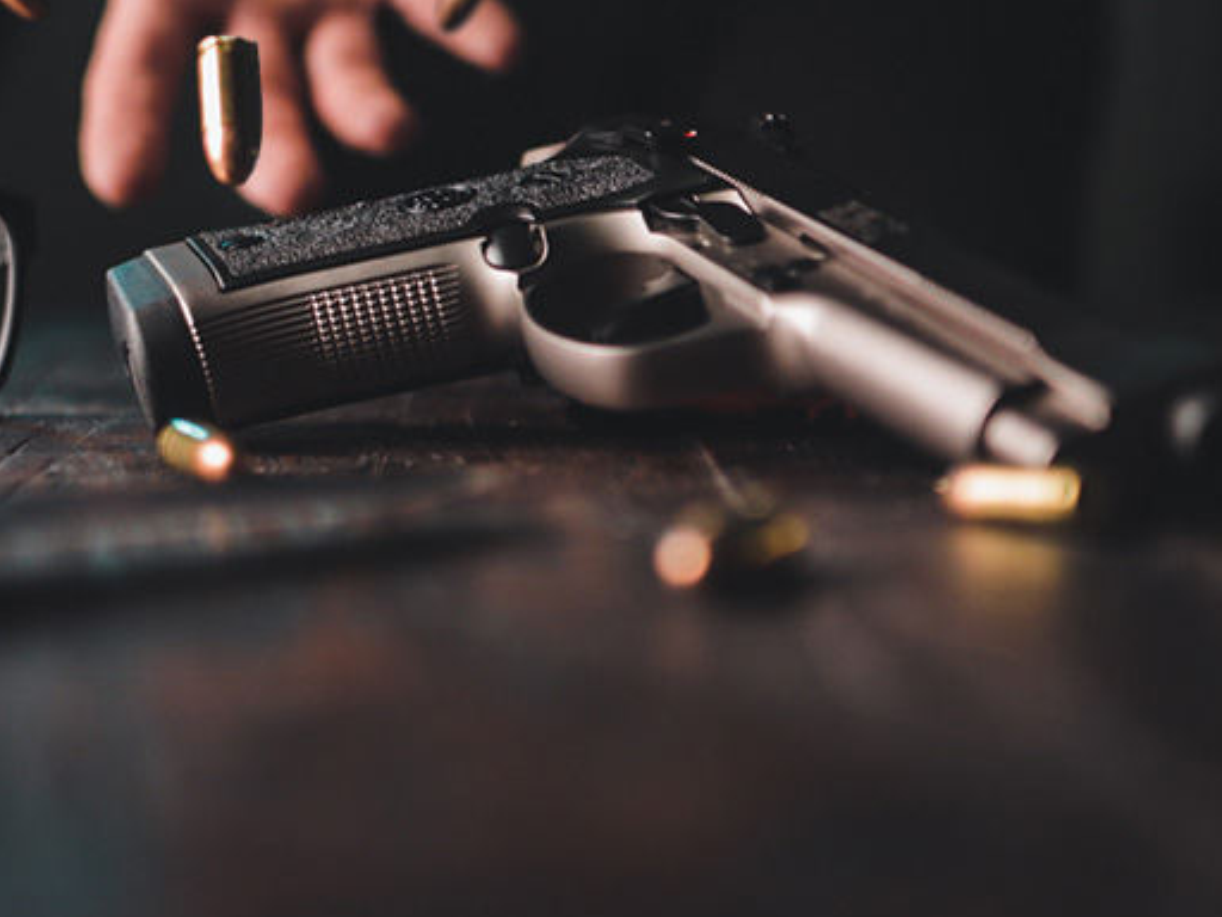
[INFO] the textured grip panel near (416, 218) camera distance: 12.2 inches
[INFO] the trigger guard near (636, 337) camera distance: 11.6 inches
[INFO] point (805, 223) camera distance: 11.7 inches
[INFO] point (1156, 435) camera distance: 9.2 inches
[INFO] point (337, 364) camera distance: 11.9 inches
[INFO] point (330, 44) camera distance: 16.1 inches
